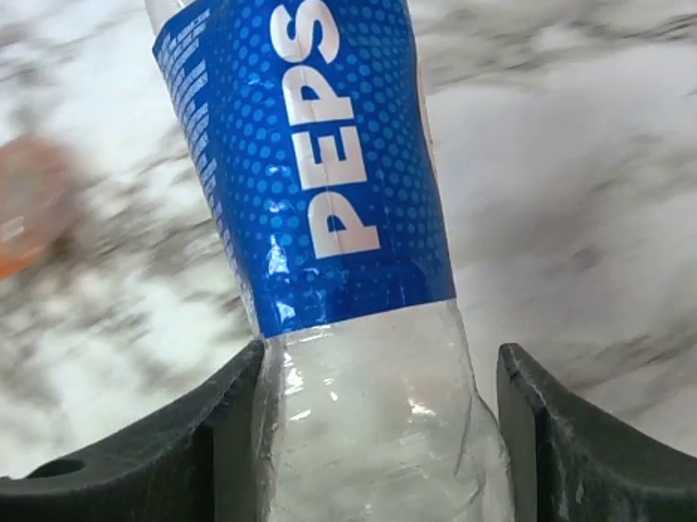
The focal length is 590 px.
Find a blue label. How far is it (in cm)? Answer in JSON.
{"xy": [290, 67], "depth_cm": 10.3}
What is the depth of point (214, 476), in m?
0.090
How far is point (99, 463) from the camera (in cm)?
7.8
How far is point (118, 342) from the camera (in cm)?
31.0
